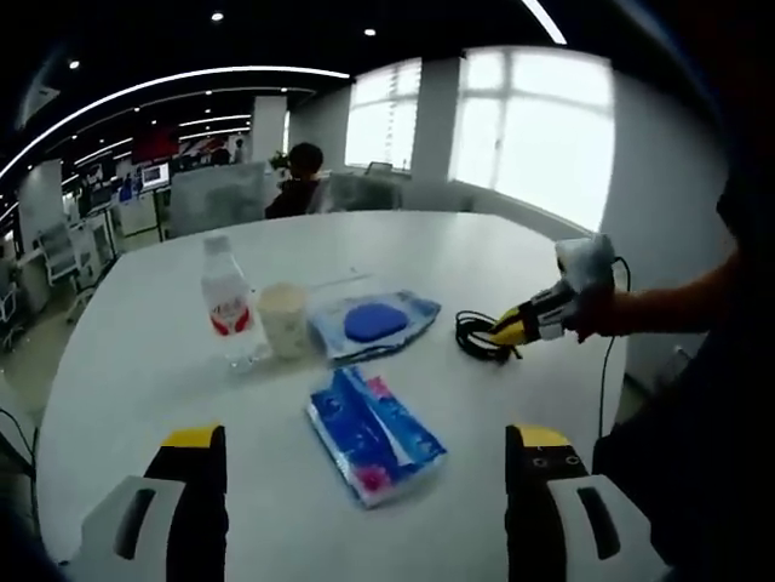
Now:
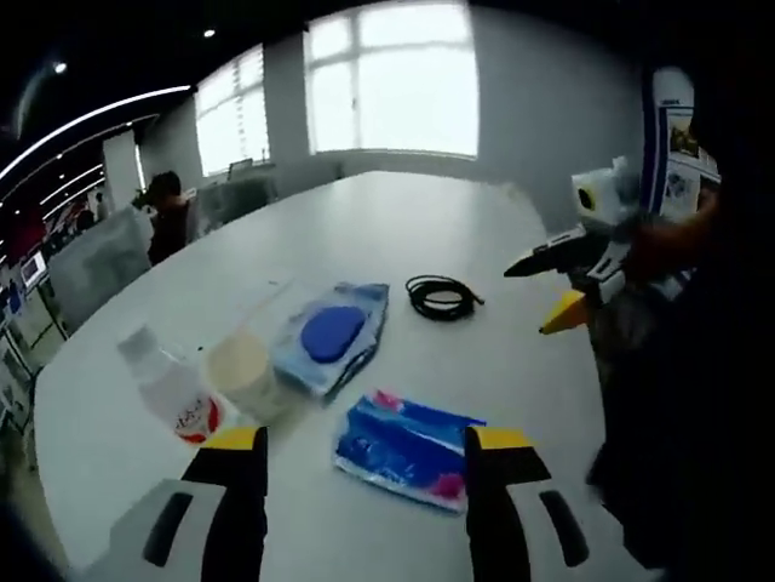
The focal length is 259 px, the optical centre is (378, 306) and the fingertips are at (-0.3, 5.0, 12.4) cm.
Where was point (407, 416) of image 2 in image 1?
[382, 404]
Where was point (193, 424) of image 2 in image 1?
[225, 317]
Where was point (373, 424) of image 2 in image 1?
[350, 392]
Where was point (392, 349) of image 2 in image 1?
[414, 356]
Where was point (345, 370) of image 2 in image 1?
[363, 351]
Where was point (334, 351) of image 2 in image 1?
[365, 334]
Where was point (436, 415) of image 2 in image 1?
[409, 419]
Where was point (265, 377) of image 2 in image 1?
[296, 316]
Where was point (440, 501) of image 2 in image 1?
[359, 488]
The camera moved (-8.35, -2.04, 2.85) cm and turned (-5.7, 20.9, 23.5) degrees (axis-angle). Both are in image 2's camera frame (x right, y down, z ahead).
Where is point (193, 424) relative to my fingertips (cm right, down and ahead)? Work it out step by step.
Match in image 1: (225, 317)
Lens distortion: too large to triangulate
Depth by eye ≈ 14.8 cm
Right of the camera ≈ -14.5 cm
Down from the camera ≈ 9.3 cm
From the fingertips = (right, down, depth) - fingertips = (-14.5, 9.3, 14.8) - (-0.3, 5.0, 12.4) = (-14.2, 4.3, 2.4) cm
If I closed now, would that point be between the fingertips? no
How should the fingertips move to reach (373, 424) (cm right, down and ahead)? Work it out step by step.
Match in image 1: (350, 392)
Lens distortion: small
With the camera's turn undone = (350, 392) rotated by (5.7, -20.9, -23.5) degrees = (287, 395)
Shift in x = 287 - 373 = -86 px
Pixels from centre = 287 - 378 = -91 px
Depth = (focal length * move right - pixels from centre * move ahead) / shift = (259 * (-8.35) - (-91) * 2.85) / (-86) = (-2162.65 - (-259.35)) / (-86) = -1903.3 / (-86) = 22.1 cm
Right of the camera ≈ -0.5 cm
Down from the camera ≈ 10.8 cm
From the fingertips = (right, down, depth) - fingertips = (-0.5, 10.8, 22.1) - (-0.3, 5.0, 12.4) = (-0.2, 5.8, 9.7) cm
If I closed now, would that point be between the fingertips? no
